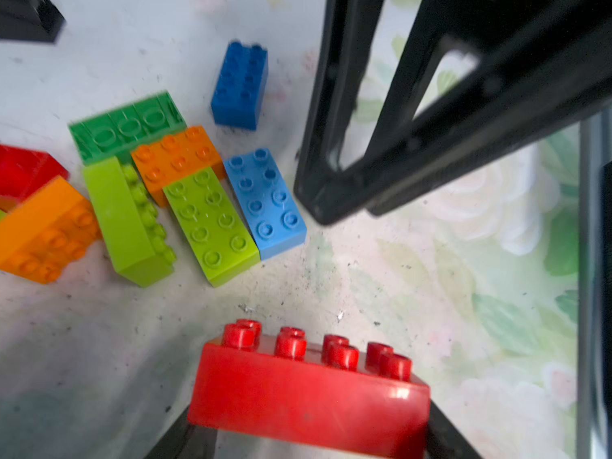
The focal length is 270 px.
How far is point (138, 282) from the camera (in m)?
0.150
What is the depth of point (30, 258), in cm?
13.4
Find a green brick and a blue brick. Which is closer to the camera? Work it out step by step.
Green brick: at (219, 238), depth ≈ 15.3 cm
Blue brick: at (235, 105), depth ≈ 19.1 cm
Compare the depths: 15.3 < 19.1
Closer: green brick
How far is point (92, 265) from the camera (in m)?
0.161
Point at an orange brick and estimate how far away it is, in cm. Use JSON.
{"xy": [44, 235], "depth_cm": 13.6}
